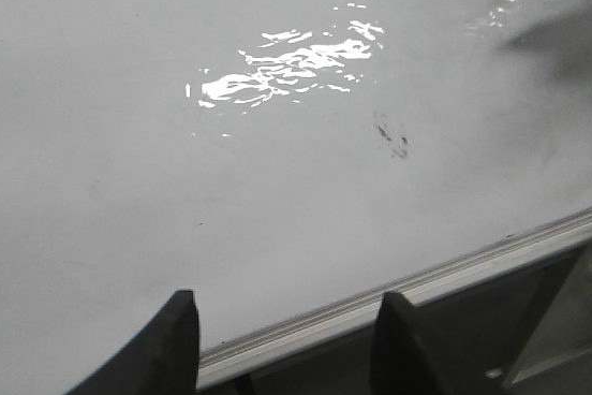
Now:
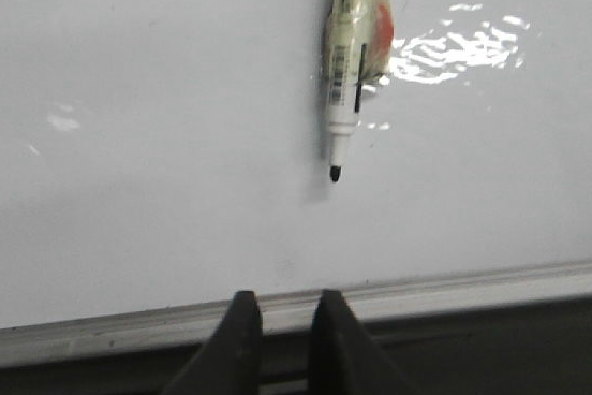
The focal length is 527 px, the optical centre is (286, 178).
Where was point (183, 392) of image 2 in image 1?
on the gripper
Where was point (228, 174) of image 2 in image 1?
[63, 282]
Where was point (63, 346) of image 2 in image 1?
out of view
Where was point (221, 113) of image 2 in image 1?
[43, 227]
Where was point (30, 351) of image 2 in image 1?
out of view
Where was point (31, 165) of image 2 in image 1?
out of view
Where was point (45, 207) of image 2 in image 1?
out of view
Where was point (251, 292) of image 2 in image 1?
on the gripper
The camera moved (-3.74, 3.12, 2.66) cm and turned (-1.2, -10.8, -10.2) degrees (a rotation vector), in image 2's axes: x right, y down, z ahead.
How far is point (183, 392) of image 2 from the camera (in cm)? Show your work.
Match in image 1: it moves with the camera, so can't triangulate
Estimated depth ≈ 7.5 cm
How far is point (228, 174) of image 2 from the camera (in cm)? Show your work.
Match in image 1: (63, 282)
Lens distortion: small
With the camera's turn undone = (63, 282) rotated by (1.2, 10.8, 10.2) degrees = (160, 235)
Disparity in x = 160 − 228 = -68 px
Pixels from centre = 160 − 286 = -126 px
Depth = (focal length × move right − pixels from centre × move ahead) / disparity = (527 × (-3.74) − (-126) × 2.66) / (-68) = (-1970.98 − (-335.16)) / (-68) = -1635.82 / (-68) = 24.1 cm
